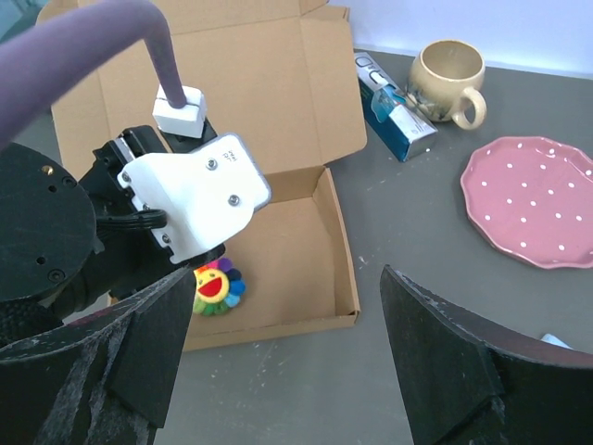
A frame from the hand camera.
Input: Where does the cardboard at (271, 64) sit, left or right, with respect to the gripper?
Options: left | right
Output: left
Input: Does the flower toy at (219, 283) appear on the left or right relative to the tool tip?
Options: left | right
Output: left
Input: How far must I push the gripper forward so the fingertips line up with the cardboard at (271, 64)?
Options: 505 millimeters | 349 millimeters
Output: 349 millimeters
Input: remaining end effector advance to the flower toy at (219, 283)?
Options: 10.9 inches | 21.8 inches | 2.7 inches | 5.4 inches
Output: 5.4 inches
